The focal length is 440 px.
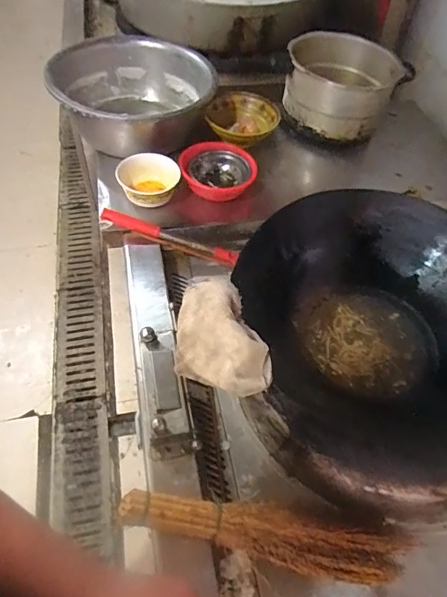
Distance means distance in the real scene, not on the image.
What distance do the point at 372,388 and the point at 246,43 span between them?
3.816 ft

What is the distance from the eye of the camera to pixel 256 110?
115.2 cm

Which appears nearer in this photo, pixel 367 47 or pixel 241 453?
pixel 241 453

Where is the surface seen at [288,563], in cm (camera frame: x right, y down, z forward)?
(8.8, 35.9, 60.6)

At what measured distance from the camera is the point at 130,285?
3.017 feet

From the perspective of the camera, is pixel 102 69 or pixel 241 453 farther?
pixel 102 69

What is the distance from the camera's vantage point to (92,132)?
3.327 ft

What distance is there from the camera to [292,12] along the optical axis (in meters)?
1.39

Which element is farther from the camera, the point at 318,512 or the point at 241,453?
the point at 241,453

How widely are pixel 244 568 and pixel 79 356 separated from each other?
118.0 cm

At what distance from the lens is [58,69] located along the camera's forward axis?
108.9 centimetres

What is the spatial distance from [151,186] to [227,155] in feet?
0.64

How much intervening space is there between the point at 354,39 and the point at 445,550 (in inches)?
45.69

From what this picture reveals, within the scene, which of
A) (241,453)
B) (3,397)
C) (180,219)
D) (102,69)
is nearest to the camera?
(241,453)

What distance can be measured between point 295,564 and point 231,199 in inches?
29.29

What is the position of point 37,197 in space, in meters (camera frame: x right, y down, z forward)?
(-0.847, -0.460, 2.023)

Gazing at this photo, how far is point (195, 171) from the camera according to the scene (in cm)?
108.1

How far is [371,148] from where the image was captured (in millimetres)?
1165

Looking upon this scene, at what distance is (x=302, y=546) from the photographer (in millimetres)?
610

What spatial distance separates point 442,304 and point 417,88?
86.7 cm

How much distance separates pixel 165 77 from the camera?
3.877ft

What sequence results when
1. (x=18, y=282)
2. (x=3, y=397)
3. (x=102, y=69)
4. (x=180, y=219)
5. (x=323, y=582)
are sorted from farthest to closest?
1. (x=18, y=282)
2. (x=3, y=397)
3. (x=102, y=69)
4. (x=180, y=219)
5. (x=323, y=582)

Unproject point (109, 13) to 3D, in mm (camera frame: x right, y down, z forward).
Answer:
(-415, -1040, 1611)
